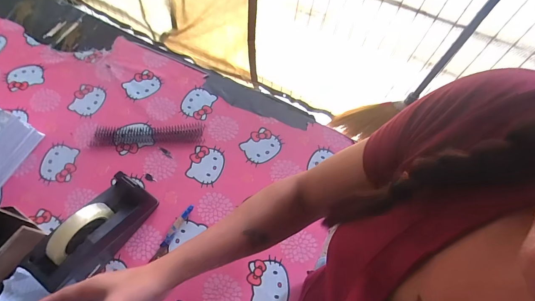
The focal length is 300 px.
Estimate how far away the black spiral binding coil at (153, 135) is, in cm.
64.9
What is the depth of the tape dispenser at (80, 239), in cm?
50.5
